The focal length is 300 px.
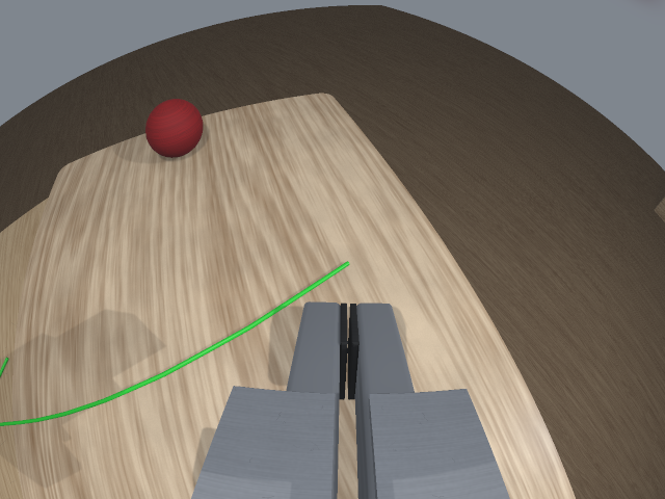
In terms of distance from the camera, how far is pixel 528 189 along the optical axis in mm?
1380

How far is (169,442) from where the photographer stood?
14.9cm

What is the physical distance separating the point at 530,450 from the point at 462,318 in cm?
11.7

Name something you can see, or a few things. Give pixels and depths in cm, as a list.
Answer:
- ball (174, 128): 26.0 cm

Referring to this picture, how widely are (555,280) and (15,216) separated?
2.960 meters

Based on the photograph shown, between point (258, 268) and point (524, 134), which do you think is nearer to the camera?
point (258, 268)

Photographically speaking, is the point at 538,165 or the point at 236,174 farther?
the point at 538,165

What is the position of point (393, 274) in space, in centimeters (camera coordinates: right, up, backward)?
(4.7, -2.0, -23.1)

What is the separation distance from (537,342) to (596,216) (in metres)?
1.063

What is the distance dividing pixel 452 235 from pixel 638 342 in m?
1.125

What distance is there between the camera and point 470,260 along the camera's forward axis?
1098 millimetres

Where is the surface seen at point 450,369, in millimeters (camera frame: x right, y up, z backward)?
(81, -83, -188)

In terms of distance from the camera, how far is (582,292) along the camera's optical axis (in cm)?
102.2

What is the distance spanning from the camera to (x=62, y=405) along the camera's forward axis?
14.6 cm

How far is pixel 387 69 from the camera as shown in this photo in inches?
85.08

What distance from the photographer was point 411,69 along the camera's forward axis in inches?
87.16

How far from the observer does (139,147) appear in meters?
0.322

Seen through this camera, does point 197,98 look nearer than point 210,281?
No
